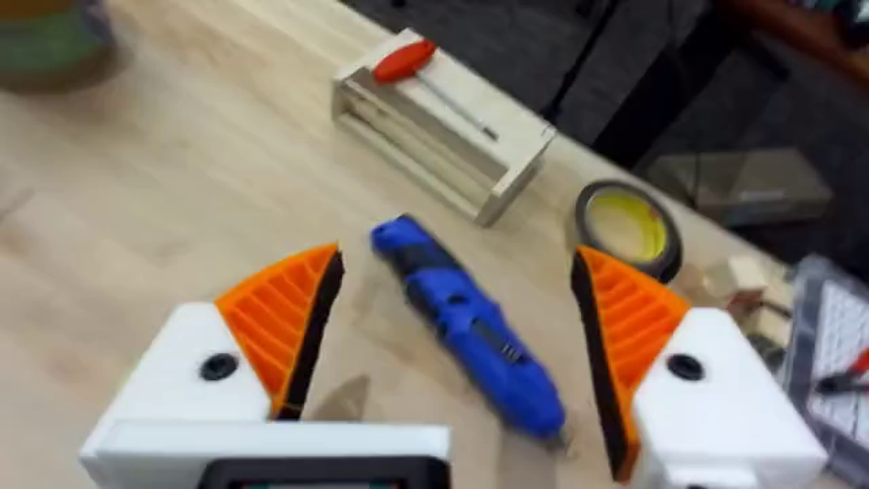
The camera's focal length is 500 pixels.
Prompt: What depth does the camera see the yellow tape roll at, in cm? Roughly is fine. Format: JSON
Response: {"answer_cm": 50}

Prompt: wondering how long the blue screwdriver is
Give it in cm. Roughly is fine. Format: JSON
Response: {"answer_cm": 22}

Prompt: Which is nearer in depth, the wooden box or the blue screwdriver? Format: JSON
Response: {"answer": "blue screwdriver"}

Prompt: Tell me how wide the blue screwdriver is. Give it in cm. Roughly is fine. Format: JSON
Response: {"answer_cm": 5}

